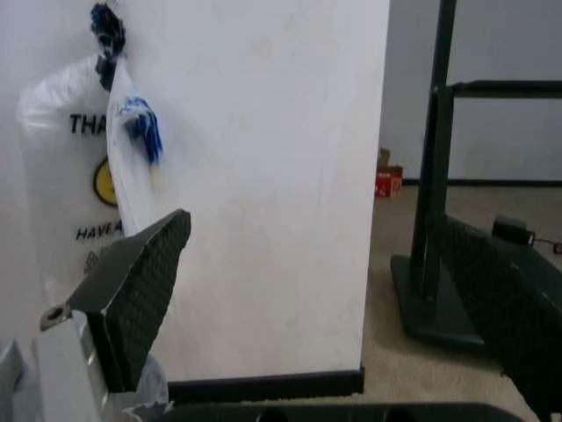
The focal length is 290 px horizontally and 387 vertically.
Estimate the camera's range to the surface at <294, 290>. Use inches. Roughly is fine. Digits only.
25

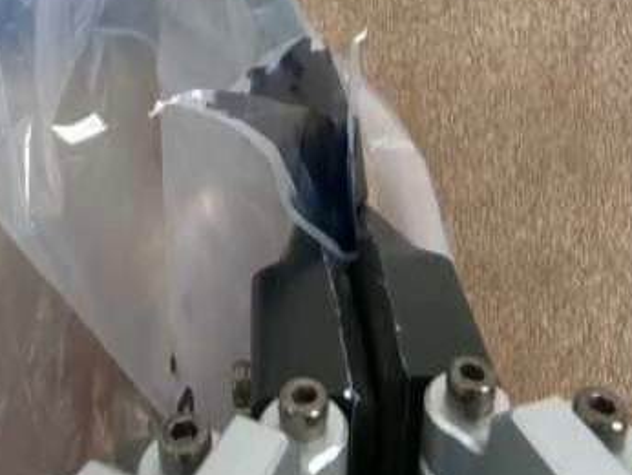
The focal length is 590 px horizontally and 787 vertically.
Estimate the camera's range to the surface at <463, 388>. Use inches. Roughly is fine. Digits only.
4

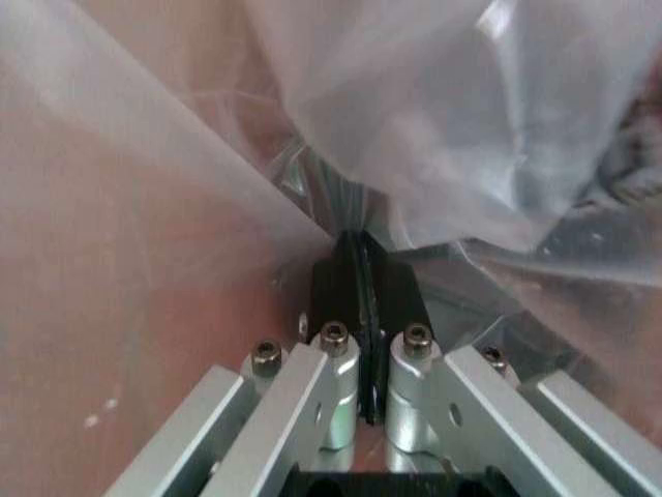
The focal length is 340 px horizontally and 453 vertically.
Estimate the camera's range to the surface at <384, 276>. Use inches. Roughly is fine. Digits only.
5

